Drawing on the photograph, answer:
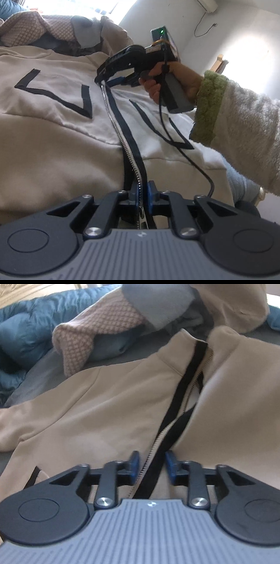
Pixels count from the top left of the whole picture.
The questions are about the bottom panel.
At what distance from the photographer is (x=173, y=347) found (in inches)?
8.61

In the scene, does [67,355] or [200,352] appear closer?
[200,352]

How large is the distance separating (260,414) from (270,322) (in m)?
0.357

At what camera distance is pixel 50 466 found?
0.195 metres

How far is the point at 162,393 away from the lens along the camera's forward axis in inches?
8.09

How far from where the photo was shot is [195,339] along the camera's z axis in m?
0.194

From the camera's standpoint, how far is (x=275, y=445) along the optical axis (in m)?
0.111

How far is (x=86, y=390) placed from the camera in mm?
274

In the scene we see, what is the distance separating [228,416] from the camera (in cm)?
13.9

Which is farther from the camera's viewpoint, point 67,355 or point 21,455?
point 67,355

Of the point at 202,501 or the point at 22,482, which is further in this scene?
the point at 22,482

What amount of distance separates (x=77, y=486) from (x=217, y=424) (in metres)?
0.128

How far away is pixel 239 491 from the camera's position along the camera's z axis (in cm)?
6.0

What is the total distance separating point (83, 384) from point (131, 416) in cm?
14.6

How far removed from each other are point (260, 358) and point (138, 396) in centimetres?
16.5

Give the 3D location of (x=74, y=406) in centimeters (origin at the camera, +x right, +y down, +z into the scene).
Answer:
(-11.4, -2.9, 25.9)

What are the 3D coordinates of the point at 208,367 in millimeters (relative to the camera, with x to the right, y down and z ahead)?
(86, -72, 182)
